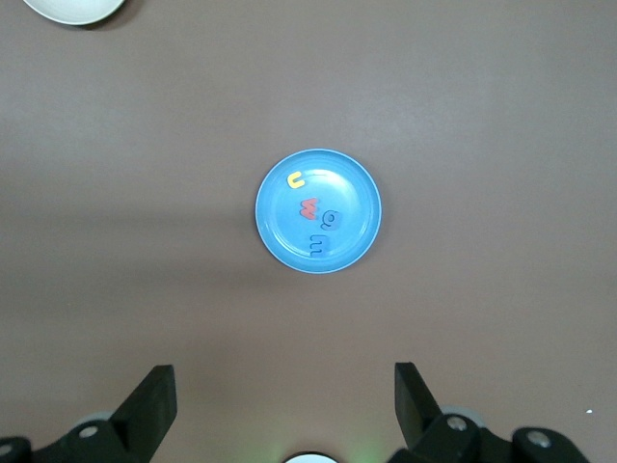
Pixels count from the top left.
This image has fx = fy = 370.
* **the blue plate depth estimate (centimetres):** 61
* **the blue plate width across (centimetres):** 20
